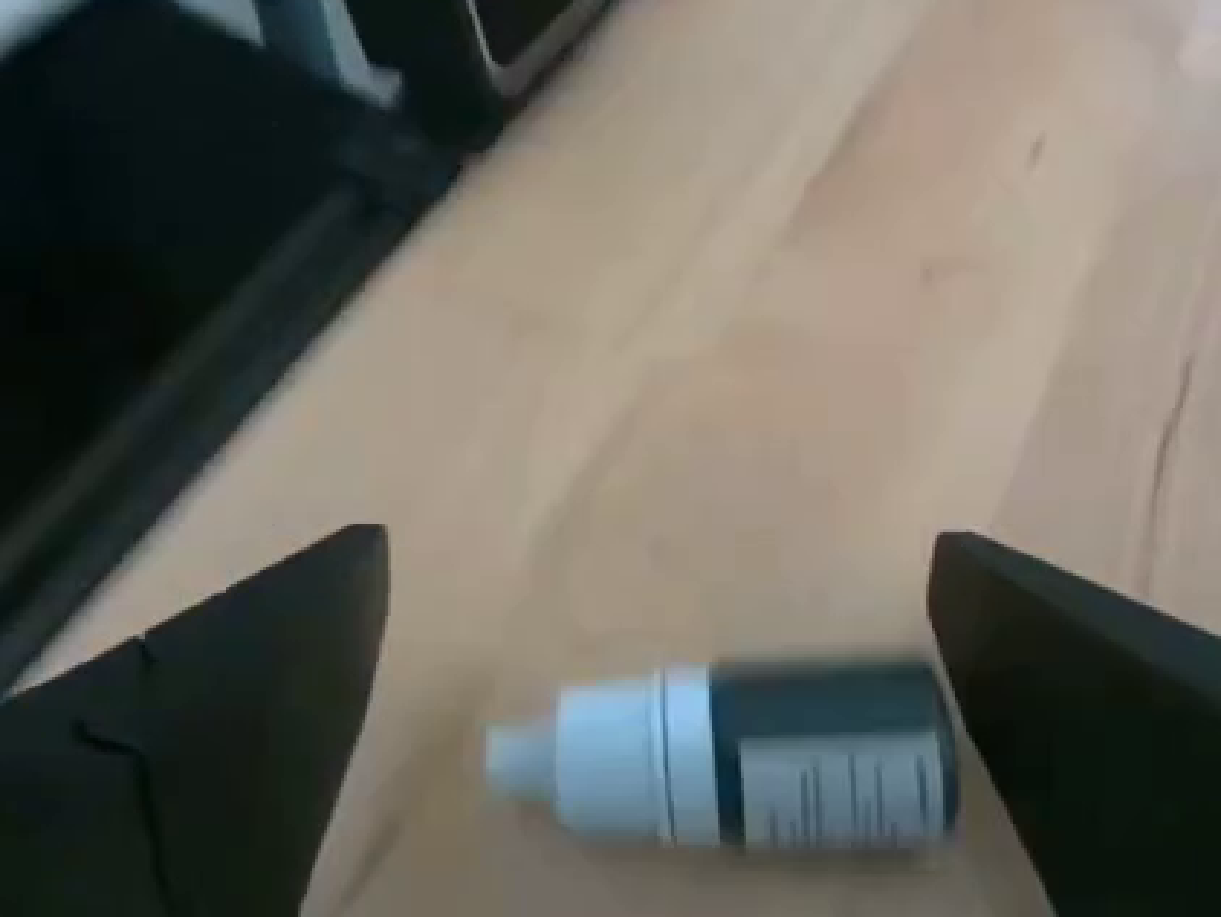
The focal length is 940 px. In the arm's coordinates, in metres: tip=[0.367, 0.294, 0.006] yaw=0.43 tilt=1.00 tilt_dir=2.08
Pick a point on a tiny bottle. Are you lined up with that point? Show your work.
Tiny bottle: at (742, 750)
Going straight down, the gripper lands at: (684, 610)
Gap right in the picture ~ 0.005 m
Gap up in the picture ~ -0.022 m
Picture right, in the arm's axes = (cos(yaw), sin(yaw)) = (cos(0.43), sin(0.43)) = (0.909, 0.417)
Picture up, in the arm's axes = (-sin(yaw), cos(yaw)) = (-0.417, 0.909)
Move = gap right * picture right + gap up * picture up = 0.005 * (0.909, 0.417) + (-0.022) * (-0.417, 0.909) = (0.014, -0.018) m
Target = tip + move = (0.367, 0.294) + (0.014, -0.018) = (0.381, 0.276) m
Length of the move = sqrt(0.014**2 + (-0.018)**2) = 0.023 m
Lined up (within 0.02 m)? 0.023 >= 0.02, so no
